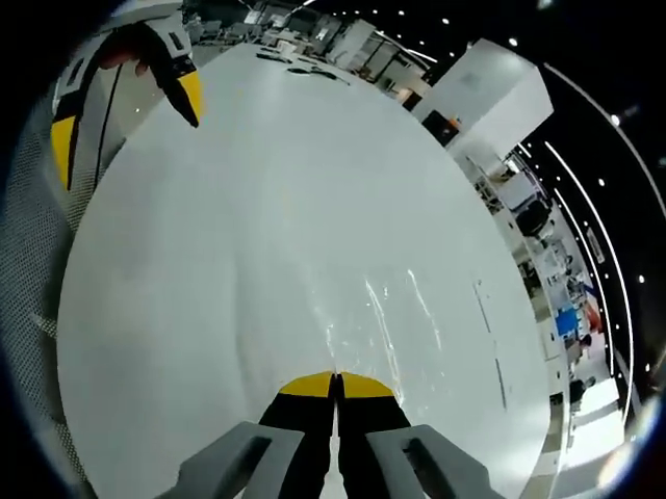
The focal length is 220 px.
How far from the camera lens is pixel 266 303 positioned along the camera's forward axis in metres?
0.170

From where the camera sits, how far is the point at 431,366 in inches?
8.90

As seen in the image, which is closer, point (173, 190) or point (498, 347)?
point (173, 190)

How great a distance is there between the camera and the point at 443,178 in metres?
0.628

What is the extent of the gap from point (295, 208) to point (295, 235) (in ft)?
0.123

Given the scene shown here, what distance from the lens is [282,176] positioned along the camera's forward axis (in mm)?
248

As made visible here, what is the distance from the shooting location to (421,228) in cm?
36.0

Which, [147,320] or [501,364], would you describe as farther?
[501,364]

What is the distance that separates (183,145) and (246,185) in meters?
0.113

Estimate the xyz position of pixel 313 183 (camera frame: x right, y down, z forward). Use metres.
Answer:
(-0.026, -0.112, 0.270)

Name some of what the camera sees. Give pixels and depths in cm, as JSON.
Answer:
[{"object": "bag", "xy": [383, 312], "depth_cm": 22.7}]

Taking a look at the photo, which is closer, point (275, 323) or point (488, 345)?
point (275, 323)

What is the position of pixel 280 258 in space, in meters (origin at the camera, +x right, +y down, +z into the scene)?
(-0.048, -0.010, 0.196)

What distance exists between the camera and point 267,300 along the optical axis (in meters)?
0.172

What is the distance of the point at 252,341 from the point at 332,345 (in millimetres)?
68

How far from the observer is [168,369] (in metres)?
0.108

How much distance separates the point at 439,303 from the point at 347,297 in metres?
0.159

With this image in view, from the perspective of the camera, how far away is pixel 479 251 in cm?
49.0
